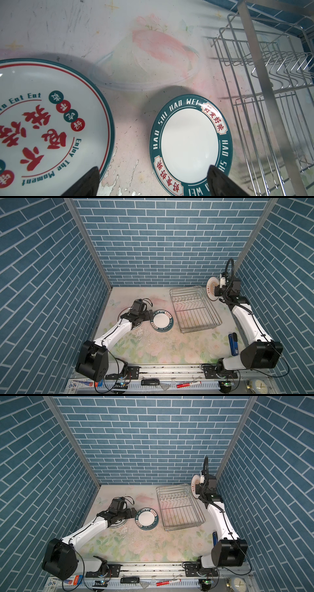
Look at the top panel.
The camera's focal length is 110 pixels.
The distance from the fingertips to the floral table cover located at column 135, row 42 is 25 cm.
